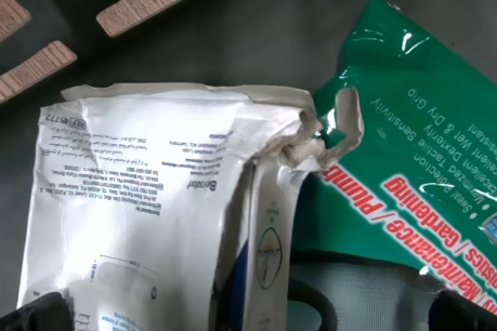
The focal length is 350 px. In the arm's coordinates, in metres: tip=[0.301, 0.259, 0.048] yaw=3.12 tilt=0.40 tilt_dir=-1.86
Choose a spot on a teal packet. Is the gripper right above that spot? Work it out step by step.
Teal packet: pixel (454, 198)
Spot straight below the gripper: (248, 311)
Error right in the image: about 0.068 m
Error up in the image: about 0.028 m
Image right, in the arm's axes = (cos(yaw), sin(yaw)) = (cos(3.12), sin(3.12)) = (-1.000, 0.022)
Image up, in the arm's axes = (-sin(yaw), cos(yaw)) = (-0.022, -1.000)
Move = error right * image right + error up * image up = 0.068 * (-1.000, 0.022) + 0.028 * (-0.022, -1.000) = (-0.069, -0.027) m
New position = tip + move = (0.301, 0.259) + (-0.069, -0.027) = (0.232, 0.232) m
Length of the move = sqrt((-0.069)^2 + (-0.027)^2) = 0.074 m
Lined up (within 0.02 m)? 0.074 >= 0.02, so no
